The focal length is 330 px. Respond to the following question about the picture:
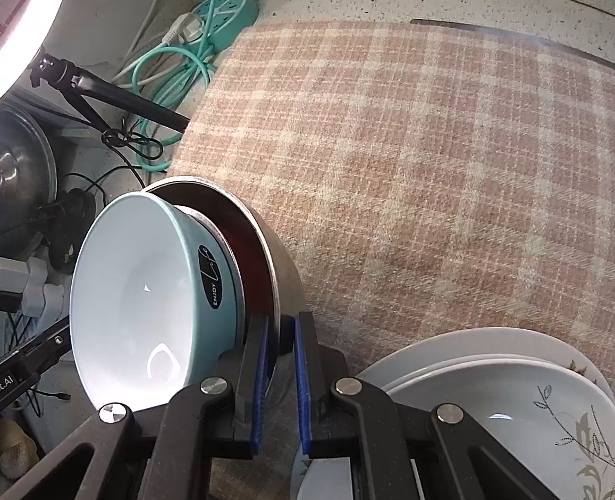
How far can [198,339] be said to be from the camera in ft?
0.30

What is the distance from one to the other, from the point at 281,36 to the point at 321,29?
0.04m

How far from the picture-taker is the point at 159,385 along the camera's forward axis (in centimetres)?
11.8

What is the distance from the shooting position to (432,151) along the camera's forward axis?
0.661ft

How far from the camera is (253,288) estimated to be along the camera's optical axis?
0.413ft

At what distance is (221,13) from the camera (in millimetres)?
339

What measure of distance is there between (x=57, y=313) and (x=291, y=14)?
529mm

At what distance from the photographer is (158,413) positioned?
0.07 meters

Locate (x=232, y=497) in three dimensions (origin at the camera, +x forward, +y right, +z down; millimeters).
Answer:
(208, -56, 203)

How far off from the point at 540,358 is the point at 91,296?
220 mm

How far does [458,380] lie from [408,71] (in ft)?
0.71

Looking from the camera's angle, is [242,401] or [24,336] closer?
[242,401]

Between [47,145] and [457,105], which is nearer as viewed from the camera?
[457,105]

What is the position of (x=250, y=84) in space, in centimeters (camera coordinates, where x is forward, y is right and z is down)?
(27.5, -5.1, -15.4)

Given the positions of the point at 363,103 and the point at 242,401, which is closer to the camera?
the point at 242,401

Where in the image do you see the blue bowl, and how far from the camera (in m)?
(141, 293), 0.124 m

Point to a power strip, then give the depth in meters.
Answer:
[220,10], 0.341 meters

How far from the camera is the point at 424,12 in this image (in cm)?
26.1

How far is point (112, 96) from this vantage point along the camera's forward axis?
0.26 metres
